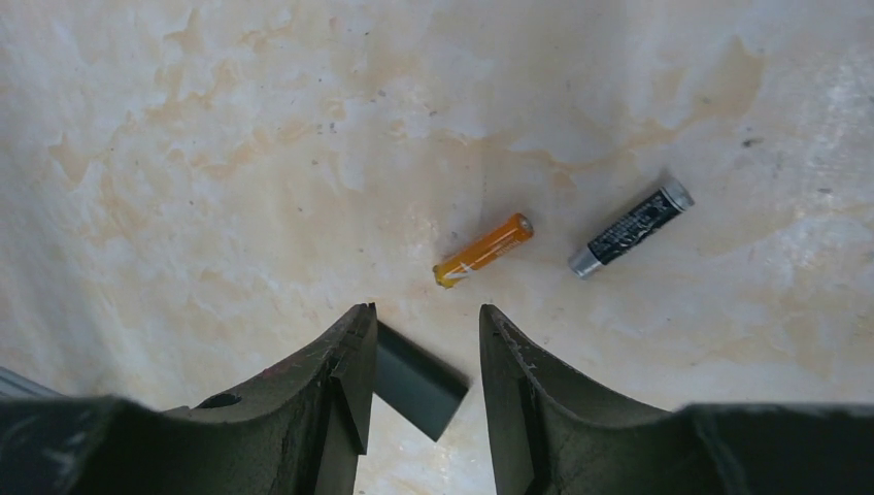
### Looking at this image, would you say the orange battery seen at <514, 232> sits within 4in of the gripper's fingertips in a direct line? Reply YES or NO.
YES

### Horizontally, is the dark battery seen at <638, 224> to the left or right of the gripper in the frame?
right

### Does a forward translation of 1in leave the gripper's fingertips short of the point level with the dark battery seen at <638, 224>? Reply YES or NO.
NO

